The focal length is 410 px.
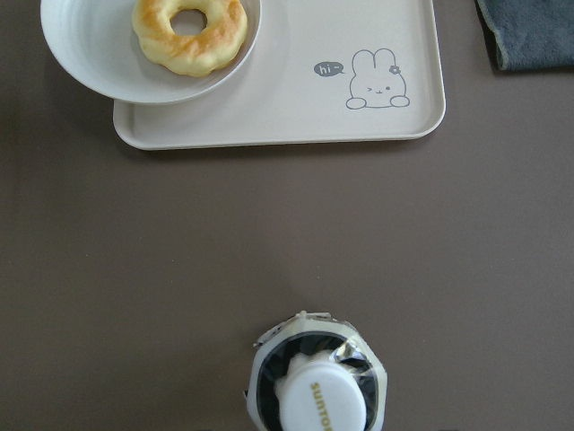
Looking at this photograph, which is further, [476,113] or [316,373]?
[476,113]

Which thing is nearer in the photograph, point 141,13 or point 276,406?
point 276,406

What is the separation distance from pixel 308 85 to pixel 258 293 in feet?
0.654

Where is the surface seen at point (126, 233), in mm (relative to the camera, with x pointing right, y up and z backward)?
(-145, -18, -370)

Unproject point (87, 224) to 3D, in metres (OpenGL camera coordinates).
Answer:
(-0.180, -0.010, -0.373)

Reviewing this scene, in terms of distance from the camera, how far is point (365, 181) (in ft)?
1.230

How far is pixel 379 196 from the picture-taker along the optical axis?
37.2 cm

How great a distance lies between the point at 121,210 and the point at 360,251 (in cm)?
21.7

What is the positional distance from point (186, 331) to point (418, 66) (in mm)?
322

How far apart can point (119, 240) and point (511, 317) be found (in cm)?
34.3

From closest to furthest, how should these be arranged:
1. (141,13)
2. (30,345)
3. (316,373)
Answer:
1. (316,373)
2. (30,345)
3. (141,13)

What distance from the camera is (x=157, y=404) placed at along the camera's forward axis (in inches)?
13.33

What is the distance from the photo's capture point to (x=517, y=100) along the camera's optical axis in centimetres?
38.8

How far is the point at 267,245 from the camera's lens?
1.196 feet

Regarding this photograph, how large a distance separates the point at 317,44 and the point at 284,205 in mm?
164

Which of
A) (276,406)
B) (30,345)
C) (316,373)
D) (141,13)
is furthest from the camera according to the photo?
(141,13)

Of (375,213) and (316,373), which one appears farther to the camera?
(375,213)

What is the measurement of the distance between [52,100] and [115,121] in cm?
7.4

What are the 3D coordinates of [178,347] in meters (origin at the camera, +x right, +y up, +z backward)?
(-0.092, -0.112, -0.348)

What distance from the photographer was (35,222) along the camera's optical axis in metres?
0.374

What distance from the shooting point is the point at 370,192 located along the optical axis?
372 mm

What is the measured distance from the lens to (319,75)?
0.397 meters

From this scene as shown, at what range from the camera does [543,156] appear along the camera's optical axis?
1.232ft
